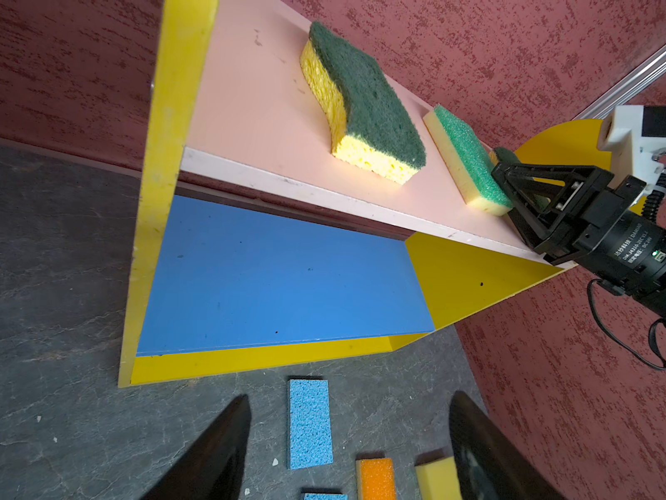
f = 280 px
> Which horizontal direction in the image must a gripper holding the green sponge seen at <465, 157> go to deliver it to the blue sponge seen at <309, 413>, left or right?
Left.
> Should a gripper that must stay clear of the green sponge seen at <465, 157> avoid moving right from the blue sponge seen at <309, 413>, as seen by the camera?
Yes.
> Would the green sponge seen at <465, 157> need a longer hook than the blue sponge seen at <309, 413> to pull it in to the camera?
No.
> If someone viewed this photo upside down, would the blue sponge seen at <309, 413> look lower than the green sponge seen at <465, 157> to them?
No.
